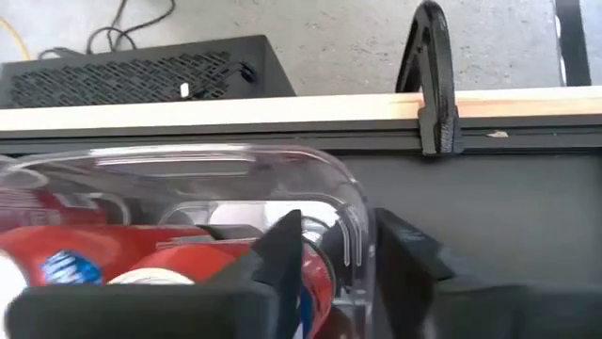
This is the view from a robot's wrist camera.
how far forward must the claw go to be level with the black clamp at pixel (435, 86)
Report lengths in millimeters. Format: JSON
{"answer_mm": 92}

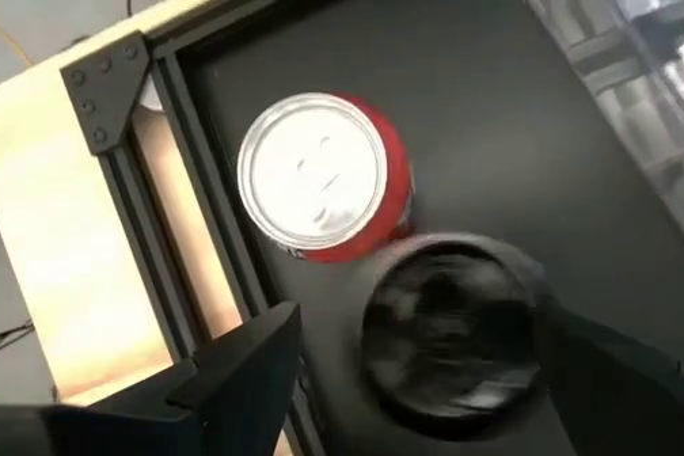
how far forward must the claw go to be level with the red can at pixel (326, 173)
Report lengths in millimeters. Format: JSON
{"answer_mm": 57}

